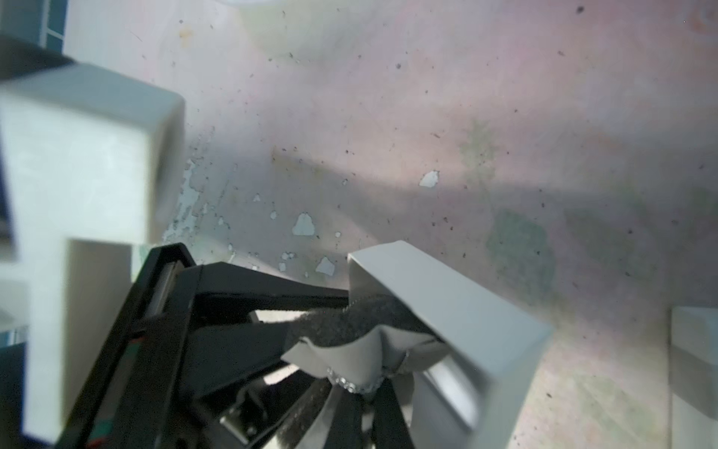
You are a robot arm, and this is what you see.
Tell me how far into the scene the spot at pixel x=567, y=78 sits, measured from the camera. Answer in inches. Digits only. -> 5.2
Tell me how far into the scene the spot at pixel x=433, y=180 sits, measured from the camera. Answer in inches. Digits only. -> 6.3
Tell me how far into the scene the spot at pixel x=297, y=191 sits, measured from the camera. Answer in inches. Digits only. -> 7.9
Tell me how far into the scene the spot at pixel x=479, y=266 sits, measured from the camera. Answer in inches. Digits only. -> 5.9
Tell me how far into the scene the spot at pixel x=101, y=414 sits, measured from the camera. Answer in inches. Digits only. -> 2.7
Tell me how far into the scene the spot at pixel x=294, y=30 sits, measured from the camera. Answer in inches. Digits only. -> 7.9
